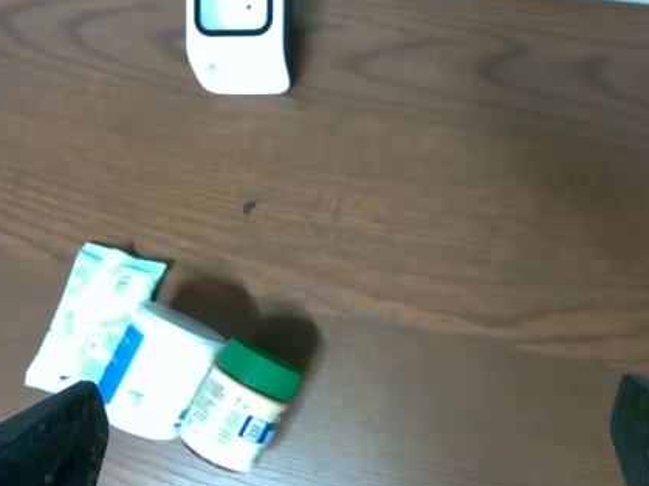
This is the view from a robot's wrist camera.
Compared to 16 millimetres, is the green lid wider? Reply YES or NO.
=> YES
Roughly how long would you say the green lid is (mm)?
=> 65
